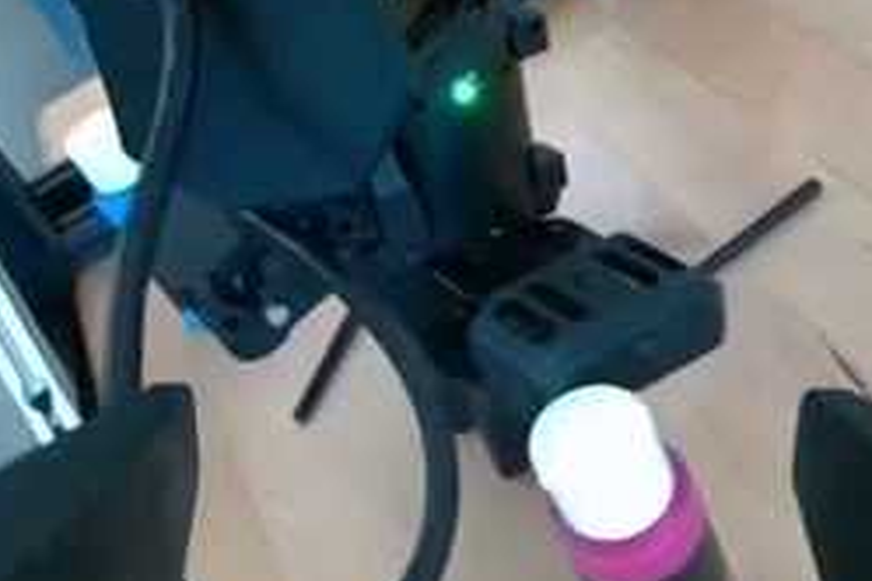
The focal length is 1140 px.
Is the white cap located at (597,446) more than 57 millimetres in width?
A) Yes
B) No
B) No
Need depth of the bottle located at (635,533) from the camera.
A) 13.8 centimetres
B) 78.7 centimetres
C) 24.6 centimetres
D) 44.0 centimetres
C) 24.6 centimetres
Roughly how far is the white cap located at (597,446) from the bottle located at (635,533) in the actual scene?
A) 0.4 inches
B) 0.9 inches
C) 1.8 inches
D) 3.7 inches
B) 0.9 inches
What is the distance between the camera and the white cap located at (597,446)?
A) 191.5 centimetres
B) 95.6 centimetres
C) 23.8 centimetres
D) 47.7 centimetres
C) 23.8 centimetres
